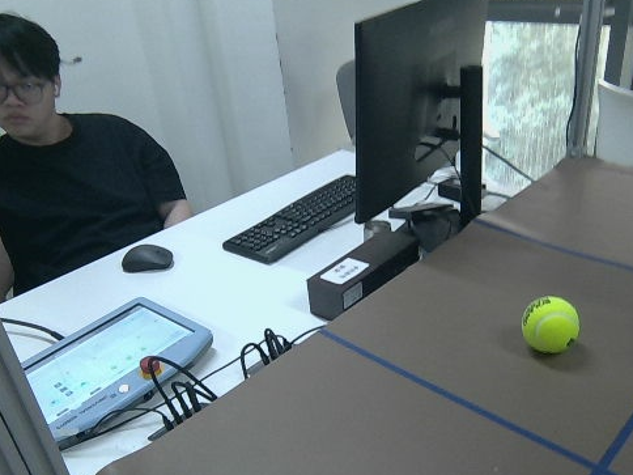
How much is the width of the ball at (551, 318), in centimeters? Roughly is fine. It's about 6 centimeters across.
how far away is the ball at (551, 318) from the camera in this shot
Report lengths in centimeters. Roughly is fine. Its depth is about 73 centimeters.
